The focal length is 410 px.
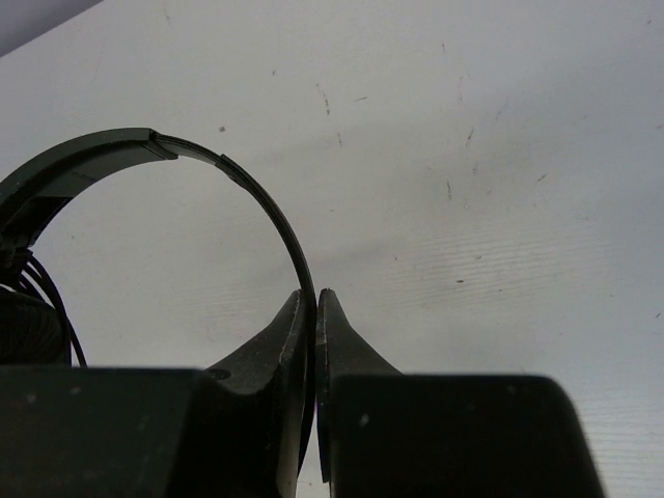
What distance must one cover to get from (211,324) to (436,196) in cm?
23.3

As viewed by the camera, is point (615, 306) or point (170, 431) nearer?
point (170, 431)

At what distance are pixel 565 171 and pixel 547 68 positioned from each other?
3.08 inches

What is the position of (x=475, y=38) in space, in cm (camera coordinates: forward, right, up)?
(31.4, 11.2, 16.9)

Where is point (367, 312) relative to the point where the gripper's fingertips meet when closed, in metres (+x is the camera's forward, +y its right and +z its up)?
(0.174, 0.035, -0.029)

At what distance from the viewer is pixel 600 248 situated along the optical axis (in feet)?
0.88

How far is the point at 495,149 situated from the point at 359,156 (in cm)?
10.6

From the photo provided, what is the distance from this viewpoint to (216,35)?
1.361 ft

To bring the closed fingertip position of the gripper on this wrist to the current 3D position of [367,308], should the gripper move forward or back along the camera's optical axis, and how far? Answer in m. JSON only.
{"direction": "forward", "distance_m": 0.175}

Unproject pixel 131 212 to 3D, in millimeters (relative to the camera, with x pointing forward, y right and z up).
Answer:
(435, -217, 46)

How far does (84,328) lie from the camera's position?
445mm

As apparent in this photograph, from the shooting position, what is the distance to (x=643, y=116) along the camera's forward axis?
0.27 meters

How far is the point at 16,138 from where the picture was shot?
529mm

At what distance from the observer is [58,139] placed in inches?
19.50

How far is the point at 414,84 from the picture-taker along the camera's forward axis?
1.079ft

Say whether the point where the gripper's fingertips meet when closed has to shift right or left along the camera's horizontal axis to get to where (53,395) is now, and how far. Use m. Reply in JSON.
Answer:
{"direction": "left", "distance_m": 0.016}

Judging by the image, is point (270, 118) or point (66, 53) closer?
point (270, 118)

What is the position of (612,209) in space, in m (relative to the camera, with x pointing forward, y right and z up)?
(0.267, 0.186, 0.031)

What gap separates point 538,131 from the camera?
0.950ft

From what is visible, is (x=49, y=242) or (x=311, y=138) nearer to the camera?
(x=311, y=138)

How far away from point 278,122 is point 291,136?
2.0 centimetres

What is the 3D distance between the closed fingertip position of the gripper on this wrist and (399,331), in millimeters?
178

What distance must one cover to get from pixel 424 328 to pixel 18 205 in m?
0.25

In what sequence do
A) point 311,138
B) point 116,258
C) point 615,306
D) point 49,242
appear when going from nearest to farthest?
1. point 615,306
2. point 311,138
3. point 116,258
4. point 49,242

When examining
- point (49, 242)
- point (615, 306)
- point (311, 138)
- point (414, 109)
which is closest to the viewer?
point (615, 306)

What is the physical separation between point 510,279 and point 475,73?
160mm

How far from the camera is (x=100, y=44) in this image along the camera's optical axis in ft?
1.59
